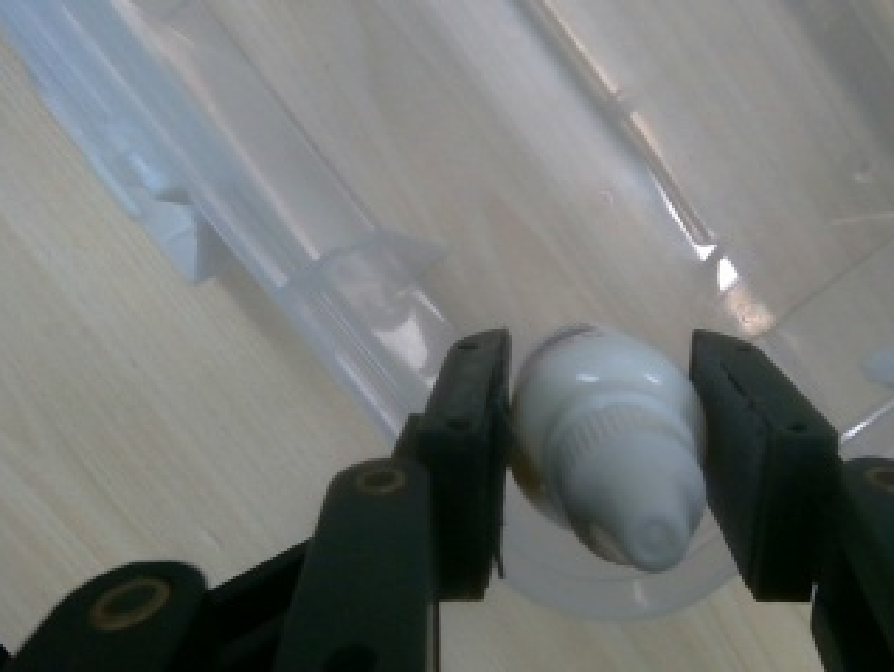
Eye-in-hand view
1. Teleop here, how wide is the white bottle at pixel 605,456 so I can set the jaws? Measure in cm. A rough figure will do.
about 3 cm
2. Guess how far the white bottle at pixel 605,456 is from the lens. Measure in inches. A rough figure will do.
about 3 in
